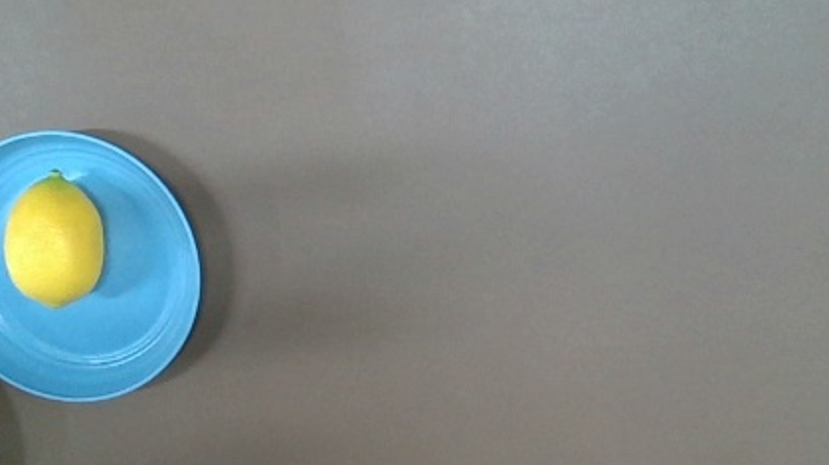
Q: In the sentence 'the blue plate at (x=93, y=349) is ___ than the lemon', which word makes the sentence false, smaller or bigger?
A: Smaller
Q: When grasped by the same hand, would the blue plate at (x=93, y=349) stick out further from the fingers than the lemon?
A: Yes
